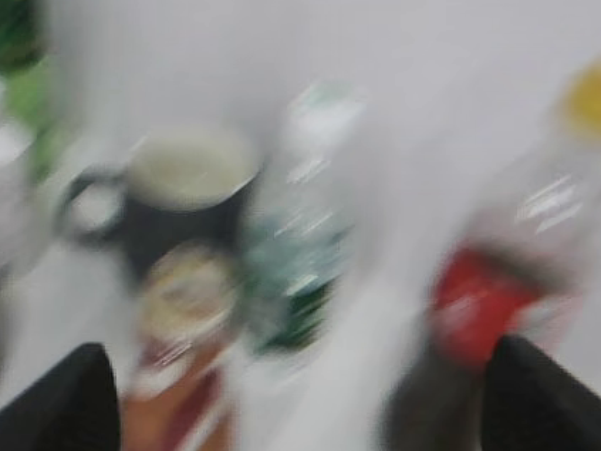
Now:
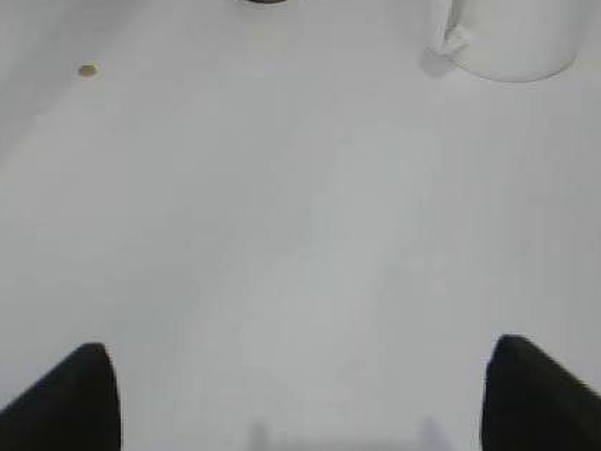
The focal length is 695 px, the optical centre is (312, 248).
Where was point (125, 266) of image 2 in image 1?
out of view
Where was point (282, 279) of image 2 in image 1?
out of view
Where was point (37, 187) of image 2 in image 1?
out of view
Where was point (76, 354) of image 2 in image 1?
on the gripper
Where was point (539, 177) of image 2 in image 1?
out of view
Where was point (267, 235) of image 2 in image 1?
out of view
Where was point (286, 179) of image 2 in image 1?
out of view
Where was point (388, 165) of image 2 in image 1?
out of view
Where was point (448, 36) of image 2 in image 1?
out of view
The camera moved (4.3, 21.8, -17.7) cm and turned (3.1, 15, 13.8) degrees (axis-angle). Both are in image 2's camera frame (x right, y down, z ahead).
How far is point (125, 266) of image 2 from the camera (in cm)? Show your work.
Same point in image 1: out of view, so can't triangulate
Depth ≈ 34.1 cm
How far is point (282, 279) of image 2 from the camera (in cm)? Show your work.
Same point in image 1: out of view, so can't triangulate
Depth ≈ 33.4 cm
